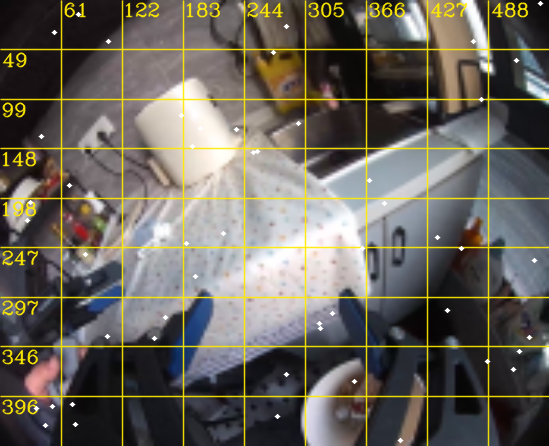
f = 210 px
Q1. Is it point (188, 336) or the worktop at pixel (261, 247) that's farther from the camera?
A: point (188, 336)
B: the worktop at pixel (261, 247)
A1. B

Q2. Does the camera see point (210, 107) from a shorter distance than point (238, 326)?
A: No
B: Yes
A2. A

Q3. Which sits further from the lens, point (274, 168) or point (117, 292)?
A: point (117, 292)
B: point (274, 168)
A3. B

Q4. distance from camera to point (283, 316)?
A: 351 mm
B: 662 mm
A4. A

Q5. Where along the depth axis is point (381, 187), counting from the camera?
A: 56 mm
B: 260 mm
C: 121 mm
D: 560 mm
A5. B

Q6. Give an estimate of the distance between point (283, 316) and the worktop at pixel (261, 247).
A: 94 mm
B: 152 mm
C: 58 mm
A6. B

